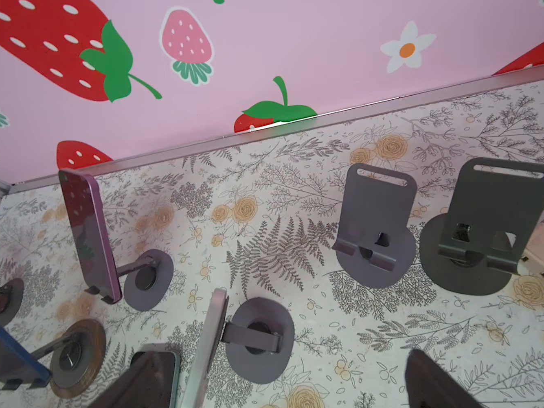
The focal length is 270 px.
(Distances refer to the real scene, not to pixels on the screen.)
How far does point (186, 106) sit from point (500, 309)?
478 mm

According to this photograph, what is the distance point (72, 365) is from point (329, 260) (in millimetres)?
374

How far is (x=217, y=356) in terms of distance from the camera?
0.326 m

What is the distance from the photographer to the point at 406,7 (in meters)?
0.309

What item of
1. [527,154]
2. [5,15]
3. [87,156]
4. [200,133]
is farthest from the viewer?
[87,156]

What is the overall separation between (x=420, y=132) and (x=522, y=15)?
0.504 ft

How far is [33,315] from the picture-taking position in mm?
467

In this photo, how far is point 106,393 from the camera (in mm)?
74

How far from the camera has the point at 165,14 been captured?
34.1cm

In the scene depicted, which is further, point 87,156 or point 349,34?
point 87,156

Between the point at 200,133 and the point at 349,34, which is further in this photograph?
the point at 200,133

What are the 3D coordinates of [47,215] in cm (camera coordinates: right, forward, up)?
(-45.2, 57.2, -2.2)

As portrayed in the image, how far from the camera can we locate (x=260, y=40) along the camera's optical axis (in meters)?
0.356

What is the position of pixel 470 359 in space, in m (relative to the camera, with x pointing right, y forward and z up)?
(0.181, 0.239, -0.133)

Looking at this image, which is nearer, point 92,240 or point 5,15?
point 92,240

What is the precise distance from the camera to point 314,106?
43.6 cm

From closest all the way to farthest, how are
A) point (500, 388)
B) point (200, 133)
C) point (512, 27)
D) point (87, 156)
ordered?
point (500, 388)
point (512, 27)
point (200, 133)
point (87, 156)

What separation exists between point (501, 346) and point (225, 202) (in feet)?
1.162

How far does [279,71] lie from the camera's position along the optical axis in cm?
39.0

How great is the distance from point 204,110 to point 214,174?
4.01 inches

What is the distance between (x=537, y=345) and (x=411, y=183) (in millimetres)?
179

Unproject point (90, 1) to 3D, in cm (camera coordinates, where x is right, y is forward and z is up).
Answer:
(-21.4, 33.8, 22.3)

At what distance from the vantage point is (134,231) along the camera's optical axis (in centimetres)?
46.2
